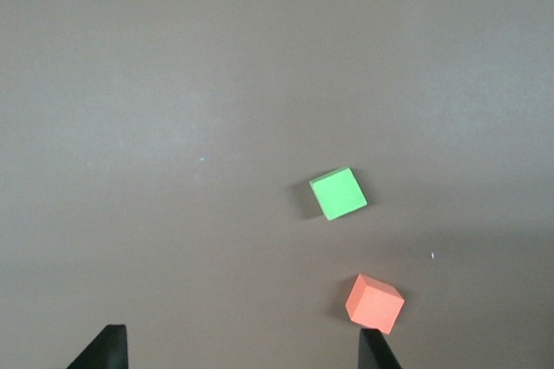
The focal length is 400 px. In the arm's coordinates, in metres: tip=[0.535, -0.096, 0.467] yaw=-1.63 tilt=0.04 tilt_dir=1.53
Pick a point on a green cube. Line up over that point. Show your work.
Green cube: pixel (336, 189)
Going straight down, the gripper lands at: (274, 211)
Error right in the picture ≈ 0.092 m
Error up in the picture ≈ 0.039 m
Picture right, in the arm's axes = (cos(yaw), sin(yaw)) = (cos(-1.63), sin(-1.63)) = (-0.059, -0.998)
Picture up, in the arm's axes = (-sin(yaw), cos(yaw)) = (0.998, -0.059)
Move = error right × picture right + error up × picture up = 0.092 × (-0.059, -0.998) + 0.039 × (0.998, -0.059) = (0.033, -0.094) m
New position = tip + move = (0.535, -0.096) + (0.033, -0.094) = (0.568, -0.190) m
Length of the move = √(0.033² + (-0.094)²) = 0.100 m
Lined up to begin with (within 0.02 m)? 0.100 ≥ 0.02, so no
